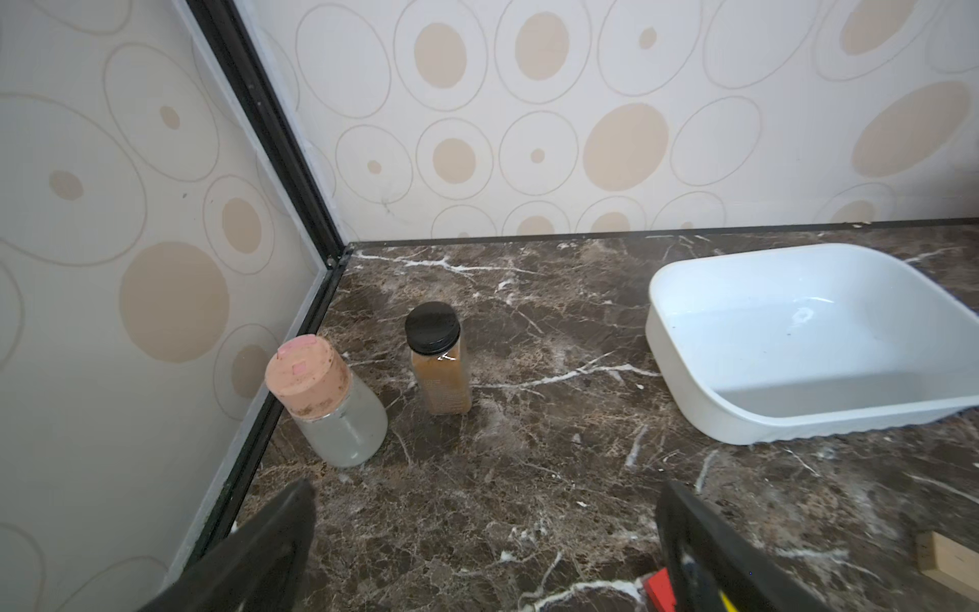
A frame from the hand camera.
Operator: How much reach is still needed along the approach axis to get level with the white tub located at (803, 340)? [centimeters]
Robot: Measured along the approach axis, the fingertips are short of the white tub located at (803, 340) by 23.1 centimeters.
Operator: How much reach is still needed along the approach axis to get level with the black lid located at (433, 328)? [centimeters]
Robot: Measured along the approach axis, the fingertips are short of the black lid located at (433, 328) by 16.5 centimeters.
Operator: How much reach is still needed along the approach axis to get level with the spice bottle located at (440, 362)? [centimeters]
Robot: Measured along the approach axis, the fingertips are short of the spice bottle located at (440, 362) by 15.9 centimeters.
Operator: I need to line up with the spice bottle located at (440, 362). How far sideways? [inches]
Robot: I need to move sideways to line up with the spice bottle located at (440, 362), and the move is 1.4 inches left.
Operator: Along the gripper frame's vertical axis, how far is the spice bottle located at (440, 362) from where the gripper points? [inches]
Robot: The up/down move of the end effector in its own frame that lines it up with the spice bottle located at (440, 362) is 2.8 inches down.
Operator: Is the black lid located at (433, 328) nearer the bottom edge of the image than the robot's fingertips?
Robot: No.
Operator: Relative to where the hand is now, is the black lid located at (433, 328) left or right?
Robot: The black lid located at (433, 328) lies to the gripper's left.
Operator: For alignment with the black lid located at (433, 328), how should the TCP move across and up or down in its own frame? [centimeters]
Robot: To line the gripper up with the black lid located at (433, 328) in its own frame, it should move 4.0 centimeters left and 4.6 centimeters down.
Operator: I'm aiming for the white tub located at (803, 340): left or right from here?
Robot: With respect to the fingers, the white tub located at (803, 340) is located on the right.
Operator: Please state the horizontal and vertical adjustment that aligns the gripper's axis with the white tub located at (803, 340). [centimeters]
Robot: The in-plane displacement from the gripper axis to the white tub located at (803, 340) amounts to 32.2 centimeters right and 9.9 centimeters down.
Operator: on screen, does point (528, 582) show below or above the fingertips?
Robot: In the image, point (528, 582) is below the fingertips.
